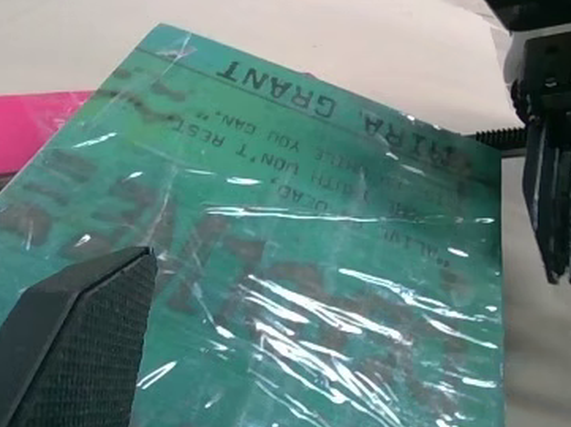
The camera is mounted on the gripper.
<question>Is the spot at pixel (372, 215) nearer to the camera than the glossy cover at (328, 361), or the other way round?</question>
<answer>glossy cover at (328, 361)</answer>
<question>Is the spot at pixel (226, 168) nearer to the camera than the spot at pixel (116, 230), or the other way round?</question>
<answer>spot at pixel (116, 230)</answer>
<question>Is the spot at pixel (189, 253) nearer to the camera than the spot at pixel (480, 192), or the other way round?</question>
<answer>spot at pixel (189, 253)</answer>
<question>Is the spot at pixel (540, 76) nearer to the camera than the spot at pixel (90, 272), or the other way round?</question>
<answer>spot at pixel (90, 272)</answer>
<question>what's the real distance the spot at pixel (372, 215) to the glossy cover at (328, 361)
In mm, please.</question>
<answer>69</answer>
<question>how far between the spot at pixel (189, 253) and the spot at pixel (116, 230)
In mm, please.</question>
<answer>24</answer>
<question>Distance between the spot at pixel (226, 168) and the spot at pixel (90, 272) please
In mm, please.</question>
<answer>145</answer>
